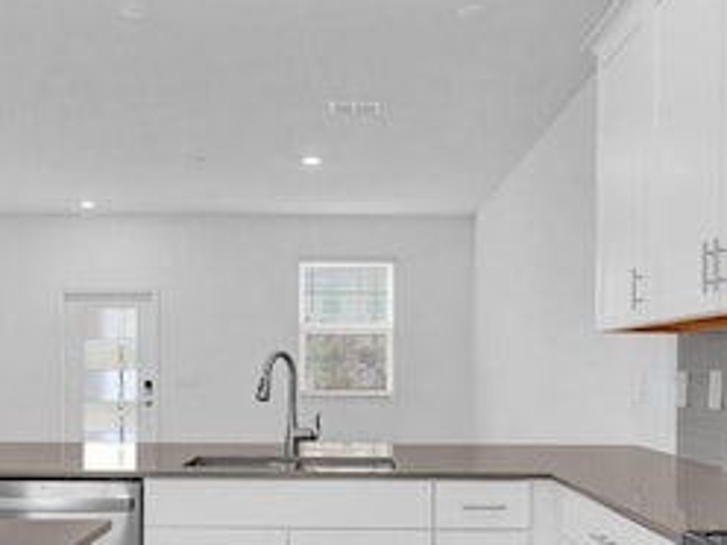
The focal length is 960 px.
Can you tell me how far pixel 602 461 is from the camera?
3259 millimetres

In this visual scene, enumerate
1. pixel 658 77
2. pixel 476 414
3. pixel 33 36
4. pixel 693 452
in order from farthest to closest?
pixel 476 414
pixel 33 36
pixel 693 452
pixel 658 77

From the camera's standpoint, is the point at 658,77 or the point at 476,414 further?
the point at 476,414

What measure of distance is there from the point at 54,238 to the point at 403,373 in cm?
326

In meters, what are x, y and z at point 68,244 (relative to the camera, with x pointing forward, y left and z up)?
(8.36, 2.57, 0.22)

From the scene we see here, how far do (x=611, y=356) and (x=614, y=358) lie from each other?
41mm

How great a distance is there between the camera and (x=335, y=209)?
811cm

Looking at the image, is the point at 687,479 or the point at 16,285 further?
the point at 16,285

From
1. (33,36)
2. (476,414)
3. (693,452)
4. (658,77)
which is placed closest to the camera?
(658,77)

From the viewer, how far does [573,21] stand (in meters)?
3.83

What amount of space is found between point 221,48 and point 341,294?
14.7 ft

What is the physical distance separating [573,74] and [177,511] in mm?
2689

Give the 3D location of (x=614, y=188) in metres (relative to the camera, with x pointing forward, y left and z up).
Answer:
(2.94, -0.75, 0.24)

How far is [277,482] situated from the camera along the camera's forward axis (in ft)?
9.87

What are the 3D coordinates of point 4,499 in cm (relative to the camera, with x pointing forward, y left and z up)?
(298, 115, -73)

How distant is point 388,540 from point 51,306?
6015 millimetres

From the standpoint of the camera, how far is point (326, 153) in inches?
238

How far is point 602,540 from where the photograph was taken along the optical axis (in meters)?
2.47

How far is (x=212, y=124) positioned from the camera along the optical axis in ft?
17.5

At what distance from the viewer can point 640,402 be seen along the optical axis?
3.67 meters

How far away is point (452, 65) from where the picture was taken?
14.2 feet

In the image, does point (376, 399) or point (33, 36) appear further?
point (376, 399)

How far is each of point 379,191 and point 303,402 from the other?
2.08 m
